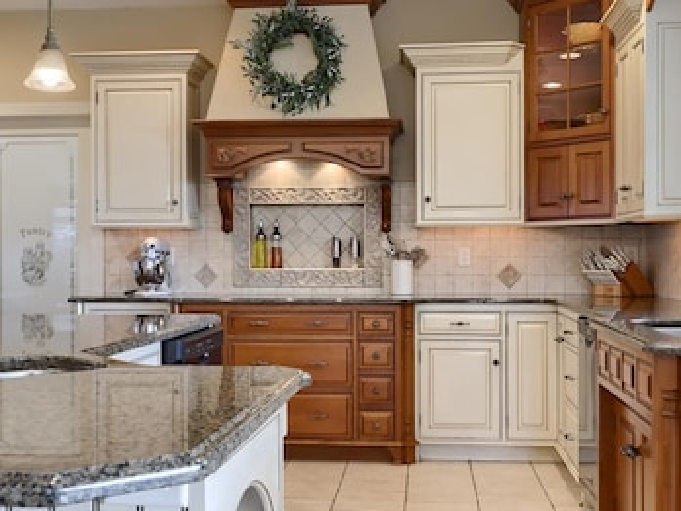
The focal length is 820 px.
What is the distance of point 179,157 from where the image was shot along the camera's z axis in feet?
16.2

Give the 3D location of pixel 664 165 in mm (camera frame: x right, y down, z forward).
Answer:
(1419, -394, 3633)

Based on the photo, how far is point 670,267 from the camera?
168 inches

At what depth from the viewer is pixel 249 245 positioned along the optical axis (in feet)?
17.1

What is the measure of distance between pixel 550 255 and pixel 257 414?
3994 millimetres

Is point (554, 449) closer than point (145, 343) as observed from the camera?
No

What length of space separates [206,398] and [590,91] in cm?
361

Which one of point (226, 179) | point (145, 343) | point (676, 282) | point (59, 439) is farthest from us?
point (226, 179)

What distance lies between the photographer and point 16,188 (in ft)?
18.0

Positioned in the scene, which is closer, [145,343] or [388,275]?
[145,343]

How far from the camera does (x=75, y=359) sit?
202cm

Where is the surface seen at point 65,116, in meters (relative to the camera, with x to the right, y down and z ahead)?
(-1.81, -0.92, 5.41)

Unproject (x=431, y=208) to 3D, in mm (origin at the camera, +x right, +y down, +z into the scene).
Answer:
(524, -271, 4764)

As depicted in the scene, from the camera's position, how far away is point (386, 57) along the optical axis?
5092mm

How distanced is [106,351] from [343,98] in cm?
286

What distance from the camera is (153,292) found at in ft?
16.2

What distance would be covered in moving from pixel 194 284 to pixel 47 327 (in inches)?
100

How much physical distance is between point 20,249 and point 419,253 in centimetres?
266

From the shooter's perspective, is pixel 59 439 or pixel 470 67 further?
pixel 470 67

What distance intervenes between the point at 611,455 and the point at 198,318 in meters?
1.66

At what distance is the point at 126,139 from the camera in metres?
4.93

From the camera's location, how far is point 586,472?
3523 millimetres

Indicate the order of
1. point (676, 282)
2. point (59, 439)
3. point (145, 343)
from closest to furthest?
point (59, 439) < point (145, 343) < point (676, 282)
